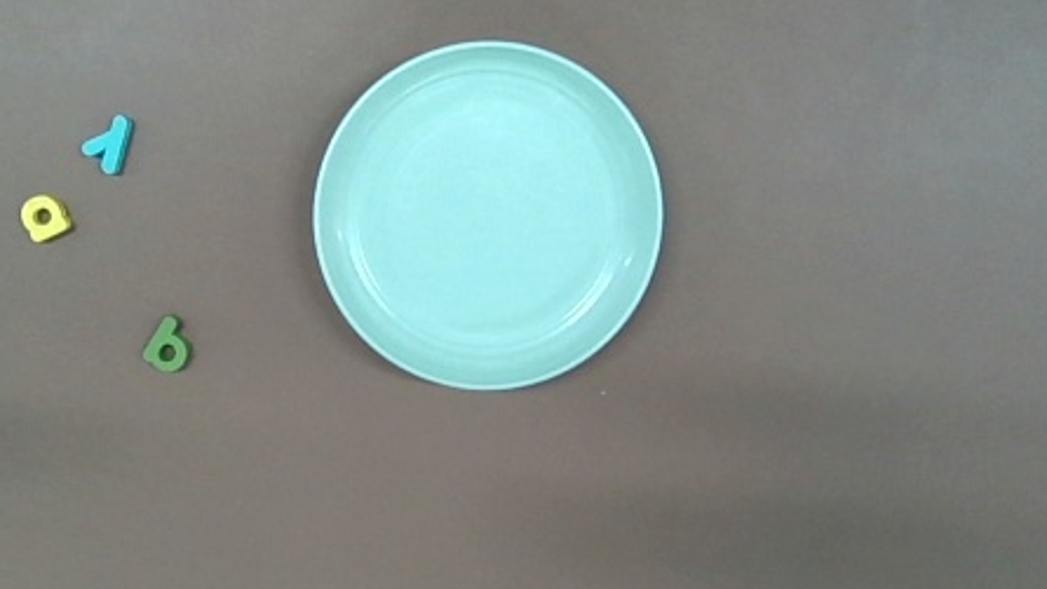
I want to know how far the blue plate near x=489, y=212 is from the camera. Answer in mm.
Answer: The camera sees the blue plate near x=489, y=212 at a depth of 536 millimetres.
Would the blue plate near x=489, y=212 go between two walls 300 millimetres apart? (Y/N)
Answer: Y
